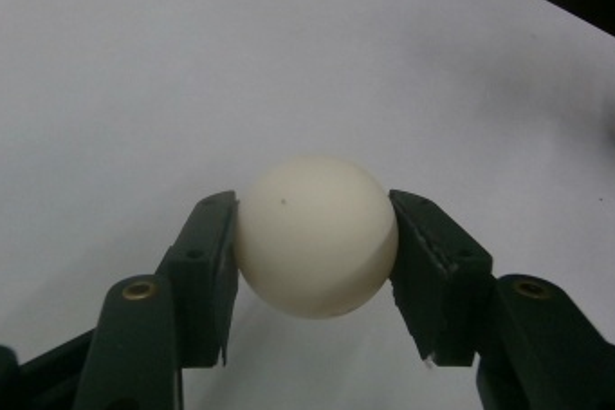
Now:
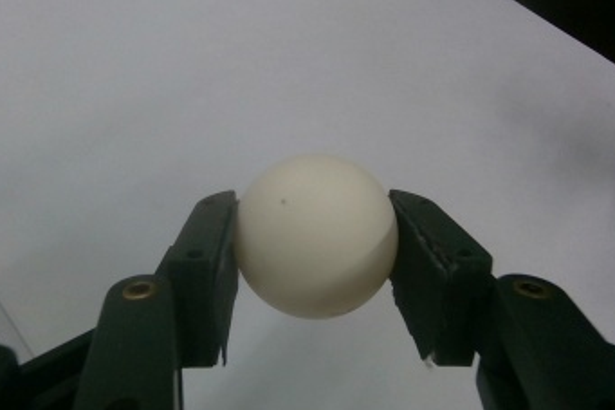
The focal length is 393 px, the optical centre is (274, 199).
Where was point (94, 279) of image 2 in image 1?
out of view
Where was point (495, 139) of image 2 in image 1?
[403, 86]
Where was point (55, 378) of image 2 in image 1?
on the gripper
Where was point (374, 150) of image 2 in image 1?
[235, 116]
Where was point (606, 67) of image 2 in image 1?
out of view
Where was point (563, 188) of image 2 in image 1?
[494, 136]
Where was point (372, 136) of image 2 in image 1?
[233, 98]
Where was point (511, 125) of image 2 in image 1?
[422, 67]
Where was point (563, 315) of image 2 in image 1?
on the gripper
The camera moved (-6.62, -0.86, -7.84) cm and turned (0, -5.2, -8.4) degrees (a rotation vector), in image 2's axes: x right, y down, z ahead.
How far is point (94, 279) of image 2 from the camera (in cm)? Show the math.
Same point in image 1: out of view, so can't triangulate
Depth ≈ 18.9 cm
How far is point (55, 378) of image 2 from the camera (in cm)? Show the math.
Same point in image 1: it moves with the camera, so can't triangulate
Depth ≈ 6.3 cm
